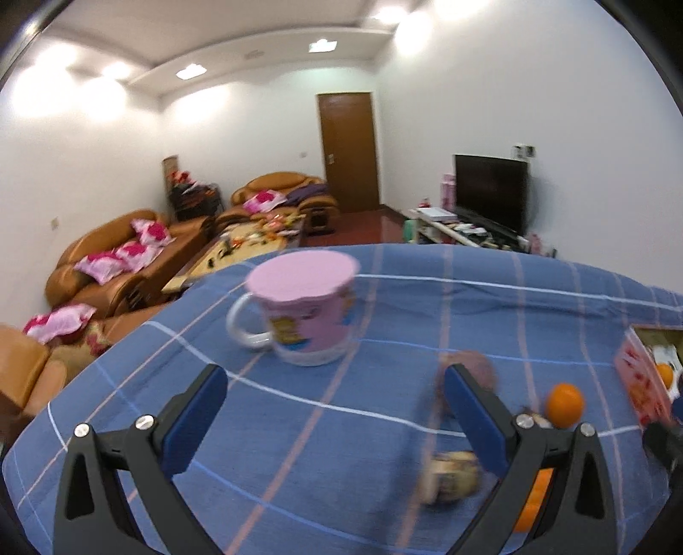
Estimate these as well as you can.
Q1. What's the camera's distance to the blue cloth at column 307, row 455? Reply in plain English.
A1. From the lens, the blue cloth at column 307, row 455 is about 6.0 in away.

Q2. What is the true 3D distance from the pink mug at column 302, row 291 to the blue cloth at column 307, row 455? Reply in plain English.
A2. The distance separating the pink mug at column 302, row 291 and the blue cloth at column 307, row 455 is roughly 4.8 in.

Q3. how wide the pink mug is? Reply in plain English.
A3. The breadth of the pink mug is about 4.2 in.

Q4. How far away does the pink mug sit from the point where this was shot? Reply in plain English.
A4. From the viewpoint of this photo, the pink mug is 8.0 in away.

